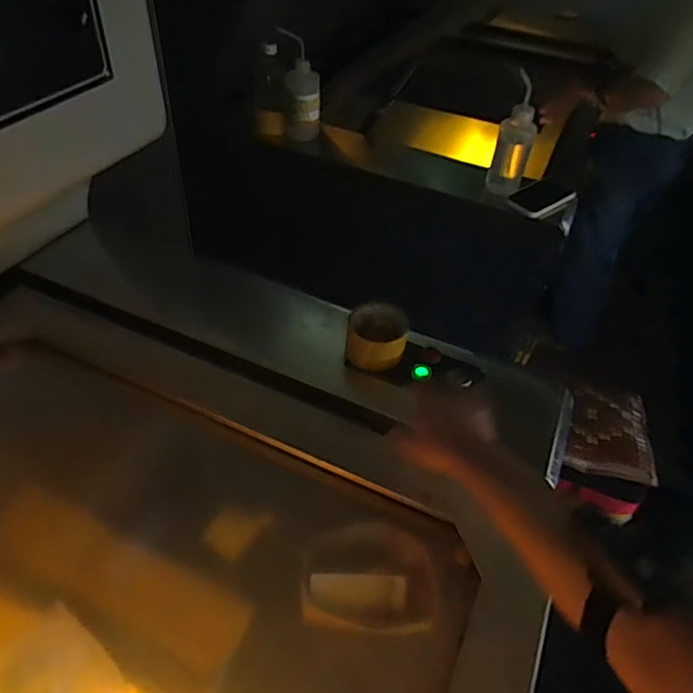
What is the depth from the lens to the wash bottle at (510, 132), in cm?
106.5
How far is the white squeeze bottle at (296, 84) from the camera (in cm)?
119.2
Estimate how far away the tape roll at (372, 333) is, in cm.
77.3
